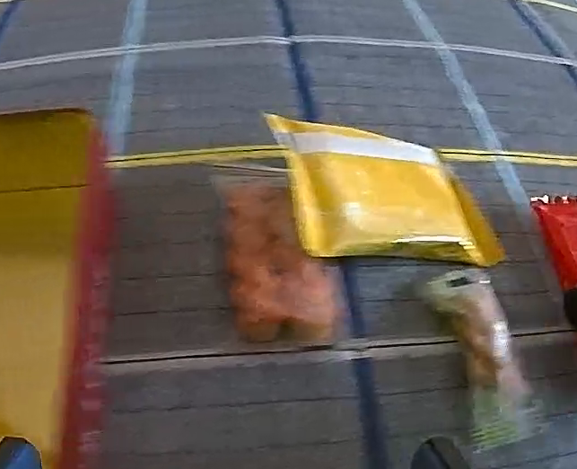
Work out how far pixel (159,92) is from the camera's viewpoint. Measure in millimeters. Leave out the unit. 300
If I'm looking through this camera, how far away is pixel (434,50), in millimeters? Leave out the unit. 353
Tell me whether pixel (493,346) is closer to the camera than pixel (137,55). yes
